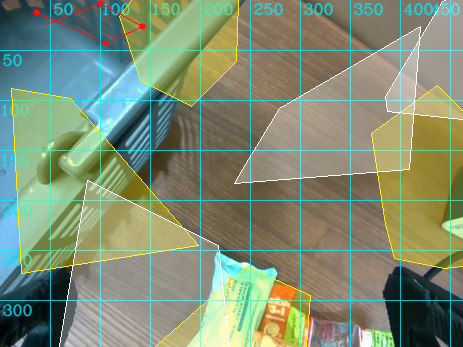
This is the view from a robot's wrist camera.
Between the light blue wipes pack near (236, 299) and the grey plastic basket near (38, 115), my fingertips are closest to the light blue wipes pack.
